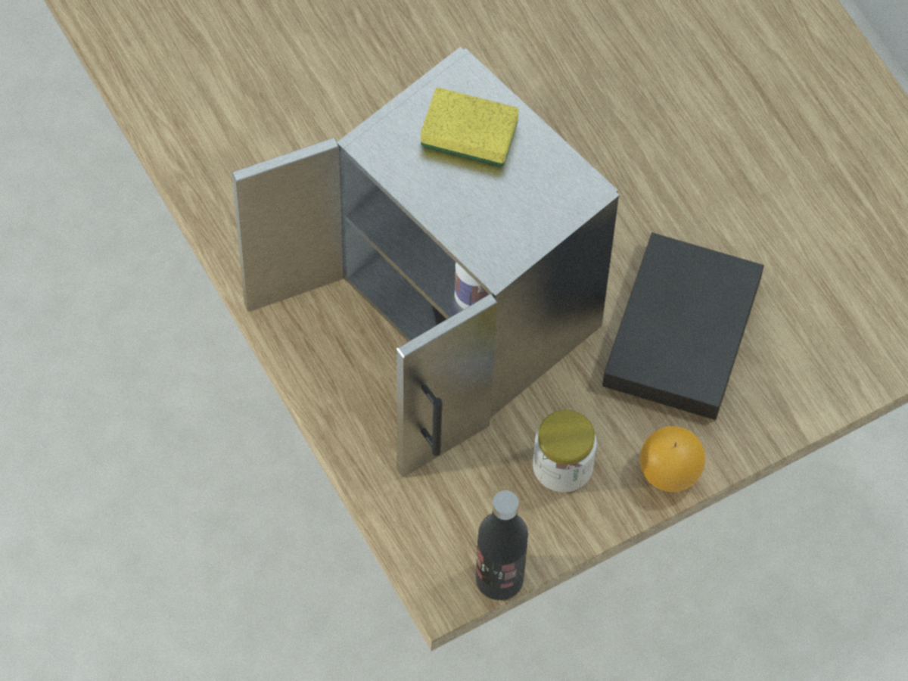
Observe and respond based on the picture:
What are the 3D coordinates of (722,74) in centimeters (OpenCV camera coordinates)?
(36.1, -35.7, 413.8)

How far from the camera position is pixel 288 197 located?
3.743 meters

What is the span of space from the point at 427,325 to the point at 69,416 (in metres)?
1.142

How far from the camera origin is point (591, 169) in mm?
3675

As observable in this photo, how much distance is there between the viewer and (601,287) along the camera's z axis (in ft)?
12.645

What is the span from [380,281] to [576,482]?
1.246 ft

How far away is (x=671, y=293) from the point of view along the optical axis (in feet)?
12.935

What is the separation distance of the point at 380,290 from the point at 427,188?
0.336 metres

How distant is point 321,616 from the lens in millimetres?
4775

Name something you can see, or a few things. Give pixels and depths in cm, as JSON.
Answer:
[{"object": "sponge", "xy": [469, 126], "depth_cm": 366.3}, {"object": "jar", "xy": [564, 451], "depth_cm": 378.0}]

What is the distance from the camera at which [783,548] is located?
4839 mm

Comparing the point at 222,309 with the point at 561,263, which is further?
the point at 222,309

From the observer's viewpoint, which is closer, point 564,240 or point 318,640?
point 564,240

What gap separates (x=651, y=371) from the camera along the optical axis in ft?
12.769

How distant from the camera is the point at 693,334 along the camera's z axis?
3917mm

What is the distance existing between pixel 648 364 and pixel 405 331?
314 millimetres

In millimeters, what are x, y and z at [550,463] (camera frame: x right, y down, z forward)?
(119, 151, 3792)

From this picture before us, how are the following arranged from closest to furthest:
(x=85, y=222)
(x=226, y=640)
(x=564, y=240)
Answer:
(x=564, y=240) → (x=226, y=640) → (x=85, y=222)
